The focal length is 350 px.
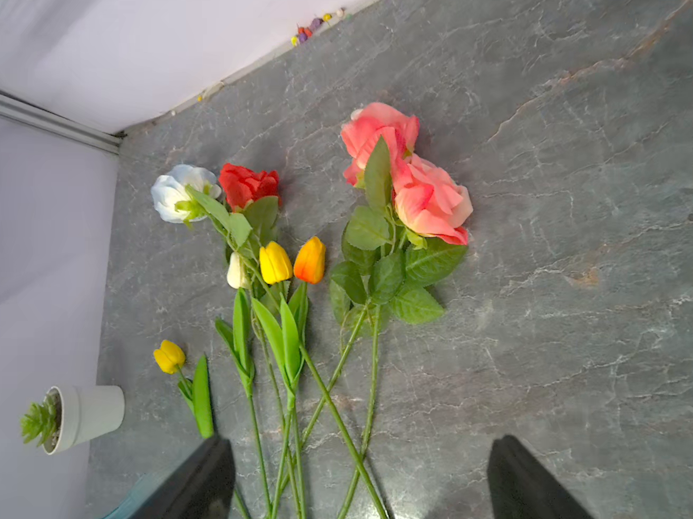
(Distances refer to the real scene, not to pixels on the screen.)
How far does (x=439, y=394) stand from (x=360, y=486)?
0.119 meters

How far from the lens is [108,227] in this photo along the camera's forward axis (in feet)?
2.536

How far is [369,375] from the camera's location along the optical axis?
0.345 m

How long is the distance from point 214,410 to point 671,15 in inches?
22.82

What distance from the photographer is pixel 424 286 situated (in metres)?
0.303

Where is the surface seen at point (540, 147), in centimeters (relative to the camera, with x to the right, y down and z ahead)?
(15.7, -8.4, 28.1)

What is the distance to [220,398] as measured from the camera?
1.539 ft

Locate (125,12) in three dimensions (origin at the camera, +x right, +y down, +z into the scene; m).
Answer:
(-0.272, -0.284, 0.444)

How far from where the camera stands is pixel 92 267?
74.0 centimetres

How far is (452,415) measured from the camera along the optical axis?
0.295 m

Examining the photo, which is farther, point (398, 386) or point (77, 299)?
point (77, 299)

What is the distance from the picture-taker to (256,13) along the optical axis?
1.420 ft

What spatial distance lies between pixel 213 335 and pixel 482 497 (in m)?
0.371

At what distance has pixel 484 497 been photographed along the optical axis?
0.274 m

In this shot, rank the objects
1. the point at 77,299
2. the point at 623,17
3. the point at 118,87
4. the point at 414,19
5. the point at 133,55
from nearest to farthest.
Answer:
the point at 623,17 → the point at 414,19 → the point at 133,55 → the point at 118,87 → the point at 77,299

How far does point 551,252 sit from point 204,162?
49.6 centimetres

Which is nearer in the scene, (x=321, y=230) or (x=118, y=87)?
(x=321, y=230)

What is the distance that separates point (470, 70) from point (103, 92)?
23.33 inches

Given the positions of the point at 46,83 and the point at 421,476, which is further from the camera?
the point at 46,83

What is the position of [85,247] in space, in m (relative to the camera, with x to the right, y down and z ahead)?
(-0.527, -0.023, 0.733)

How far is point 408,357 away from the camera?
0.324 m

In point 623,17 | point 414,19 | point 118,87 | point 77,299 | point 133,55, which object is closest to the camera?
point 623,17

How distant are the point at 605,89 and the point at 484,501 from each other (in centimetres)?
30.9
